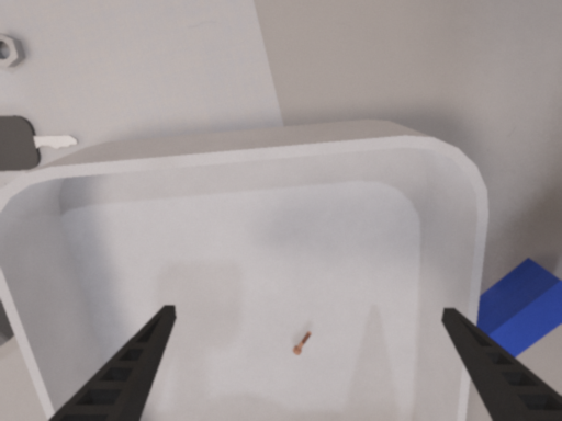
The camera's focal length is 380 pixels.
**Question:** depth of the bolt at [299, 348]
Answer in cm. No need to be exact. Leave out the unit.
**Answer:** 24

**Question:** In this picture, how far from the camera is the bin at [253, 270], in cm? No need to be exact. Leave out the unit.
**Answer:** 22

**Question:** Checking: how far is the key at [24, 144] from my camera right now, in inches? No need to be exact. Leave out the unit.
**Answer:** 8

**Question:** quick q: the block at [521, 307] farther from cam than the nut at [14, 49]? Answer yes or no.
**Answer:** Yes

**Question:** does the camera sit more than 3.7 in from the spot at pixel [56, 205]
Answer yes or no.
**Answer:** Yes

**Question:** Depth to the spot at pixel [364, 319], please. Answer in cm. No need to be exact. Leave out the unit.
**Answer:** 24

